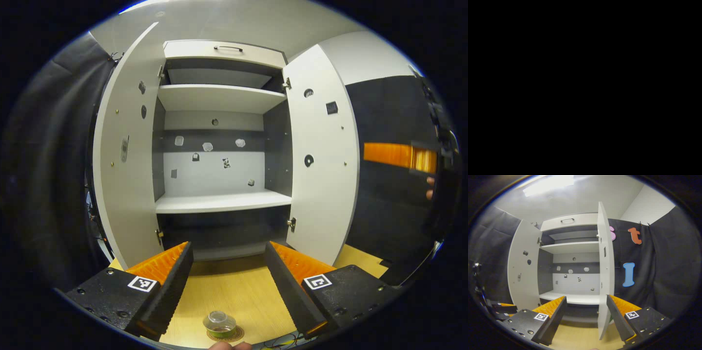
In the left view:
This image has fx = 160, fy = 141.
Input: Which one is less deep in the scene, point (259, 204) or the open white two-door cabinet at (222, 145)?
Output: point (259, 204)
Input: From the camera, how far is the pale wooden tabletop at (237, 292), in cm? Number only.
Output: 38.6
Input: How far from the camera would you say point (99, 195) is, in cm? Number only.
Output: 15.0
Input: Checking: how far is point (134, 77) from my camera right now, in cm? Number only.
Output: 20.0
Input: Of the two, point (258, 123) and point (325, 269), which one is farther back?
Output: point (258, 123)
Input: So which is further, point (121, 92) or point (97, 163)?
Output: point (121, 92)
